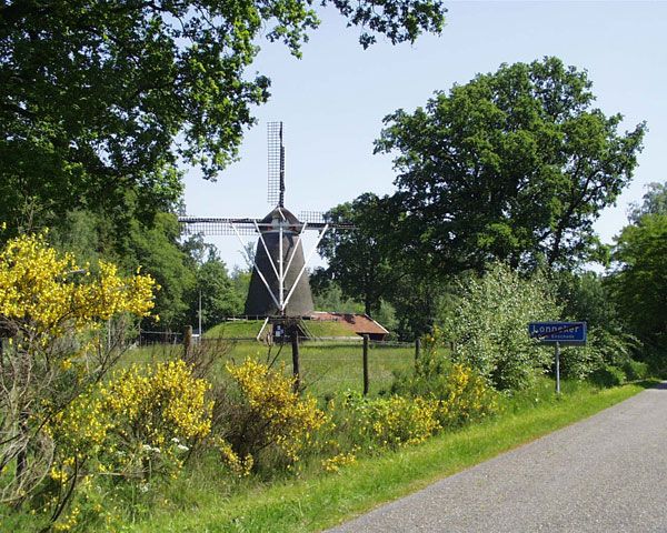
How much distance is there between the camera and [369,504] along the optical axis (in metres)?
9.45

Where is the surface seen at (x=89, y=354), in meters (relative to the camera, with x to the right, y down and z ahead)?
(-2.84, 1.03, 9.29)

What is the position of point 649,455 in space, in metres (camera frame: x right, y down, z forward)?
(5.07, 3.04, 12.80)

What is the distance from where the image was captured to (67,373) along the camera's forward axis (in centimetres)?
960

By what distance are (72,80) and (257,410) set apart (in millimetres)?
8789

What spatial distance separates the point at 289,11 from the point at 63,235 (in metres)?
33.1

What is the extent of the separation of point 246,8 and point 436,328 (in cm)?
910

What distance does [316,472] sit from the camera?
41.4 ft

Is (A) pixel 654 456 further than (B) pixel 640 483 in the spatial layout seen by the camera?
Yes

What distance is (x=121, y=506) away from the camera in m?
9.42

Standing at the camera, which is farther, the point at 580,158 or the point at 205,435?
the point at 580,158

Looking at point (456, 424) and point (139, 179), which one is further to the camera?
point (139, 179)

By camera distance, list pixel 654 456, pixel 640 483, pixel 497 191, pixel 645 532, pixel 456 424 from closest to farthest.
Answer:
pixel 645 532 → pixel 640 483 → pixel 654 456 → pixel 456 424 → pixel 497 191

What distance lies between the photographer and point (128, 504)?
9.55 meters

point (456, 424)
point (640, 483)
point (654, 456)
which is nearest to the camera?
point (640, 483)

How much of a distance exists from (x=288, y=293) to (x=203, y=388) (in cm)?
5022

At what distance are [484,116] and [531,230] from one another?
5.96 metres

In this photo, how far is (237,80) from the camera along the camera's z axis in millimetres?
19312

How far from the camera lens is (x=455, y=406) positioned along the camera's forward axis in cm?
1741

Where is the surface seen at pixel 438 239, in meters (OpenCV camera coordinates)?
(5.12, -1.33, 38.94)

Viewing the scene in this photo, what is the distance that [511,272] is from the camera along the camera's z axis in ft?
97.3

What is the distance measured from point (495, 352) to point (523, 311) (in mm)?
2865

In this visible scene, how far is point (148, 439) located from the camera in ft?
33.7
